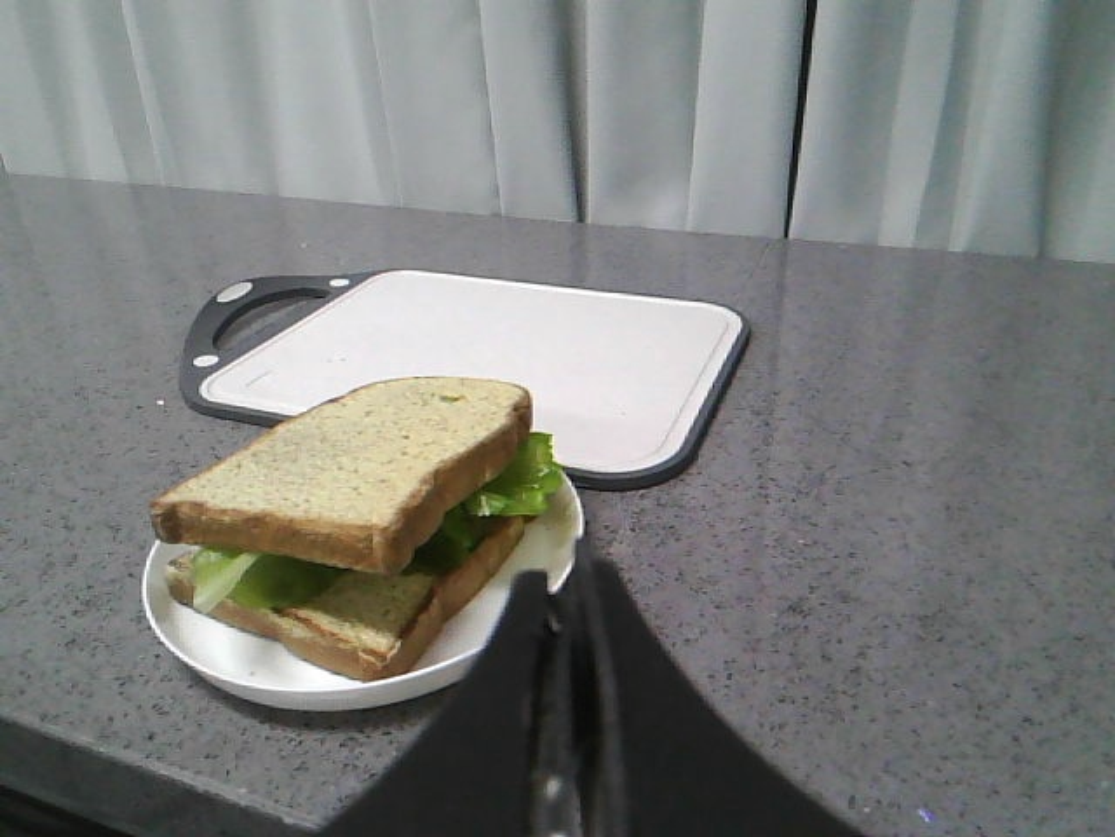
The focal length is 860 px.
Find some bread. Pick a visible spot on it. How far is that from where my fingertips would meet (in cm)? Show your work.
Where the fingertips would meet: pixel (574, 634), depth ≈ 11.7 cm
Bread: pixel (351, 483), depth ≈ 32.0 cm
Ahead = object depth − fingertip depth = 32.0 − 11.7 = 20.3 cm
Right of the fingertips ≈ -7.8 cm
Down from the fingertips ≈ 0.0 cm
Total distance = √(ahead² + right² + down²) = √(20.3² + (-7.8)² + 0.0²) = 21.7 cm
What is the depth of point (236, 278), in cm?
72.9
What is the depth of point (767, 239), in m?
0.774
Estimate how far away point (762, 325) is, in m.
0.606
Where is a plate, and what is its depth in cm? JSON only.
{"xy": [246, 663], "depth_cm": 32.9}
